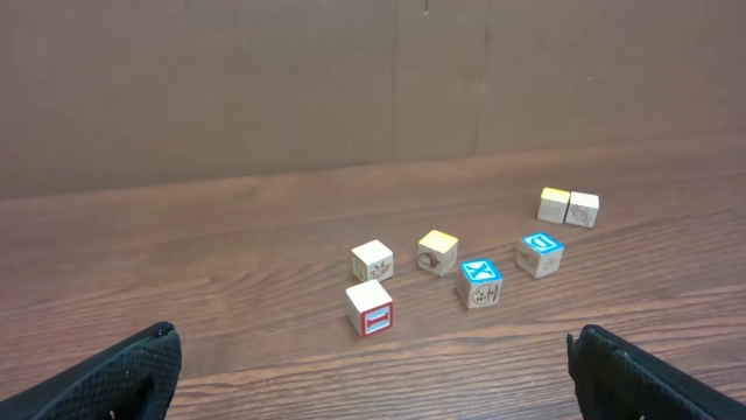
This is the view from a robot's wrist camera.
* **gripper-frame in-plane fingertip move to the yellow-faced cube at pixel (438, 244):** Right by 6.4 centimeters, down by 12.3 centimeters.
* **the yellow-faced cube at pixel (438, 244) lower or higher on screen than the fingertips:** Higher.
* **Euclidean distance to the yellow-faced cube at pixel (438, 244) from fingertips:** 28.8 centimeters.
